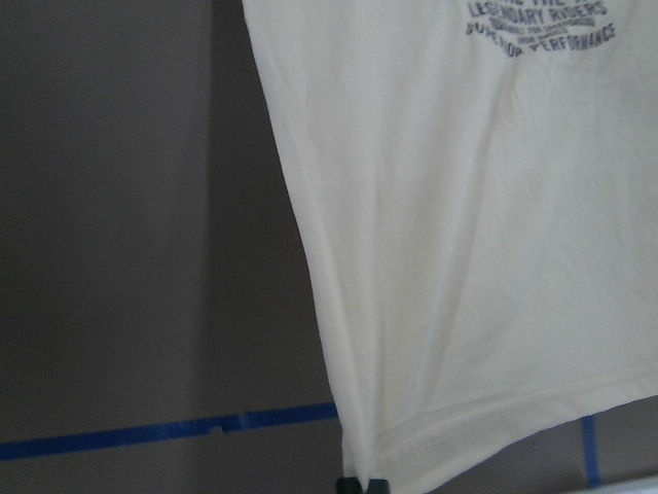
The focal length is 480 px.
* **relative depth the spot at <614, 442> wrt the spot at <251, 186>:** 54 millimetres
* **3D distance between the spot at <97, 200> and the spot at <614, 442>:** 389 millimetres
* **depth of the spot at <97, 200>:** 280 millimetres
* **the spot at <58, 347> z-depth:** 272 millimetres
* **the spot at <444, 76> distance to camera:** 291 millimetres
* **measured distance the spot at <58, 347> to the spot at <173, 182>:** 115 millimetres
* **the spot at <173, 182> range from camera:** 287 millimetres
* **d(the spot at <186, 124>, the spot at <251, 186>):** 54 millimetres
